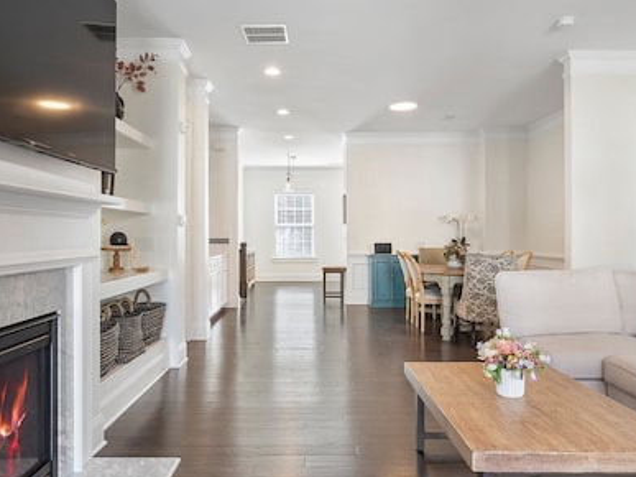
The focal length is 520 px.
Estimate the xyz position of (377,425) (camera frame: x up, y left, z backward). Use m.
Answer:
(-1.10, -0.35, -3.00)

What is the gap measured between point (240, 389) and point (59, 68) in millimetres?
2456

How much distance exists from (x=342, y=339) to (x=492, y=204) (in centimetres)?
367

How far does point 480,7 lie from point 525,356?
249 cm

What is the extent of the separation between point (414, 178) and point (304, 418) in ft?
18.6

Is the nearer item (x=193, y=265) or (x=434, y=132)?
(x=193, y=265)

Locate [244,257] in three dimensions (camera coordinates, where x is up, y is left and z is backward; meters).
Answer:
(-0.34, 1.29, -9.00)

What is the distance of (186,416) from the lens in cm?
312

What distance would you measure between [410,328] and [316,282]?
20.3 ft

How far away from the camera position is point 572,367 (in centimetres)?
309

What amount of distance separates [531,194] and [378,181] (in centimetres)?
225

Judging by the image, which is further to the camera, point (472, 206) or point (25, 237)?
point (472, 206)

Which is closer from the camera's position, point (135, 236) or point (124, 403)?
point (124, 403)

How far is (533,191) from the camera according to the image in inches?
298

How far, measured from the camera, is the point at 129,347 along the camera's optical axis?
3466 mm

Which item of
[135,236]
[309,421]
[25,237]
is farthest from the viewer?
[135,236]

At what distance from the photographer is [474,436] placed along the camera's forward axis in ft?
5.59

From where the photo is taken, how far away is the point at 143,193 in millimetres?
4203

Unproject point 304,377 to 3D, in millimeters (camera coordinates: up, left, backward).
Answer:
(-1098, 102, -4016)

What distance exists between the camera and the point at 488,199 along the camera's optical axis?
25.7ft

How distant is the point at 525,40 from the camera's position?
13.7ft

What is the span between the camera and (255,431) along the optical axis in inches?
114

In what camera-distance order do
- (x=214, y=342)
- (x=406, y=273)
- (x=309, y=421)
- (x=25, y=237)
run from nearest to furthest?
(x=25, y=237) → (x=309, y=421) → (x=214, y=342) → (x=406, y=273)
